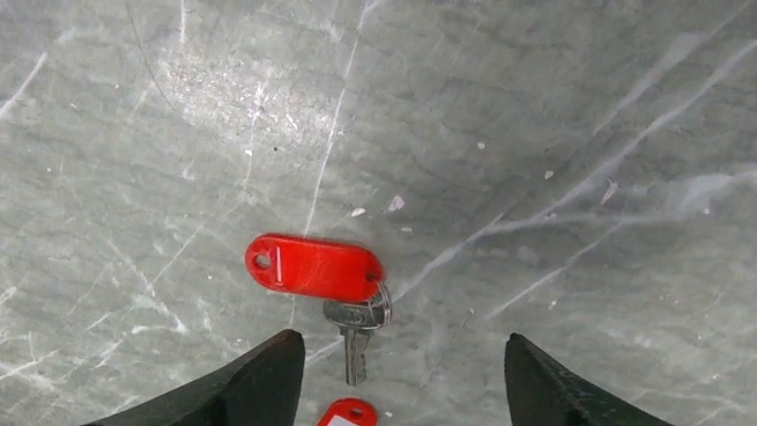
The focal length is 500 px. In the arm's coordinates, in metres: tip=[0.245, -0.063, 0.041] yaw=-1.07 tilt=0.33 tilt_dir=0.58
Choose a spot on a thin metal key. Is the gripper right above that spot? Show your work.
Thin metal key: pixel (357, 317)
Spot straight below the gripper: (409, 277)
Gap right in the image ~ -0.020 m
Gap up in the image ~ -0.018 m
Image right, in the arm's axes = (cos(yaw), sin(yaw)) = (cos(-1.07), sin(-1.07)) = (0.480, -0.877)
Image up, in the arm's axes = (-sin(yaw), cos(yaw)) = (0.877, 0.480)
Move = gap right * image right + gap up * image up = -0.020 * (0.480, -0.877) + (-0.018) * (0.877, 0.480) = (-0.025, 0.009) m
Target = tip + move = (0.245, -0.063) + (-0.025, 0.009) = (0.220, -0.054) m
Distance to move = sqrt((-0.025)**2 + 0.009**2) = 0.027 m
Lined up (within 0.02 m)? 0.027 >= 0.02, so no
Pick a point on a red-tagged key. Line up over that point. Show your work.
Red-tagged key: pixel (310, 266)
Spot straight below the gripper: (409, 277)
Gap right in the image ~ -0.035 m
Gap up in the image ~ 0.005 m
Image right, in the arm's axes = (cos(yaw), sin(yaw)) = (cos(-1.07), sin(-1.07)) = (0.480, -0.877)
Image up, in the arm's axes = (-sin(yaw), cos(yaw)) = (0.877, 0.480)
Move = gap right * image right + gap up * image up = -0.035 * (0.480, -0.877) + 0.005 * (0.877, 0.480) = (-0.012, 0.033) m
Target = tip + move = (0.245, -0.063) + (-0.012, 0.033) = (0.233, -0.030) m
Distance to move = sqrt((-0.012)**2 + 0.033**2) = 0.035 m
Lined up before moving (within 0.02 m)? 0.035 >= 0.02, so no
